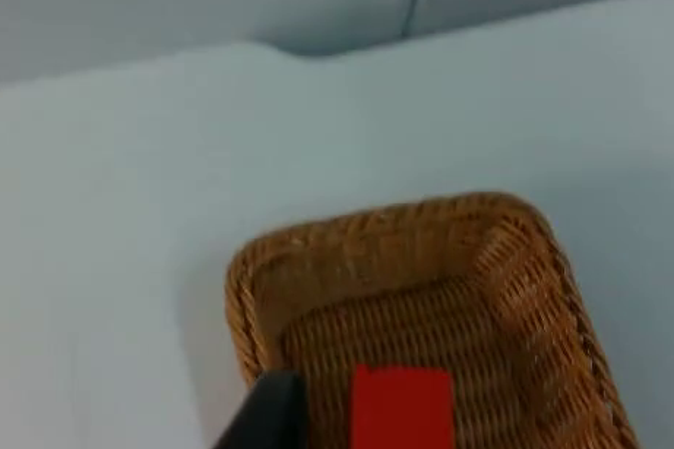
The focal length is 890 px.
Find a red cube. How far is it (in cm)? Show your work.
Location: (401, 405)
Edges: (351, 425), (452, 429)
Span in the image = sqrt((452 - 351)^2 + (429 - 425)^2) = 101 px
Real span: about 5.0 cm
Depth = focal length * real span / span in the image = 890 * 5.0 / 101 = 44.1 cm
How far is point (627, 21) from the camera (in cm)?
68.1
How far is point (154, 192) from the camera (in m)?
0.562
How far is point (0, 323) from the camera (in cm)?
51.2
